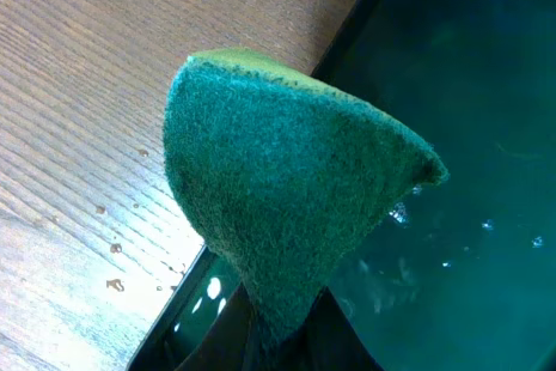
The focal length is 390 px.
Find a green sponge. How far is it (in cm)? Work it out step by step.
Pixel: (295, 163)
Edge pixels: (177, 76), (351, 249)
Apparent size = sqrt((351 - 177)^2 + (249 - 76)^2) = 245 px
Actual size: about 5.0 cm
Depth = focal length * actual size / apparent size = 390 * 5.0 / 245 = 8.0 cm
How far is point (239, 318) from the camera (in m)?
0.07
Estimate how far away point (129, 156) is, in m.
0.20
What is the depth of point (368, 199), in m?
0.08
